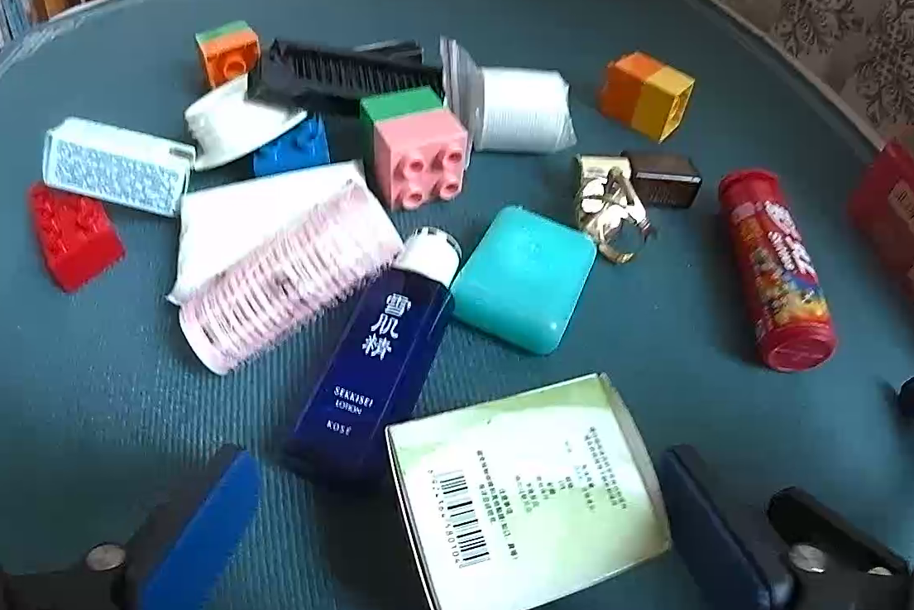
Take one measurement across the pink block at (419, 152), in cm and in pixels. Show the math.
Physical span ≈ 3.5 cm
Opposite edges: (411, 114), (430, 202)
Span in pixels = √((430 - 411)² + (202 - 114)²) = 90 px
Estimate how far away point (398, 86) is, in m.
0.206
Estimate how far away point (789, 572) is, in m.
0.058
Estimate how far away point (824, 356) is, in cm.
15.1
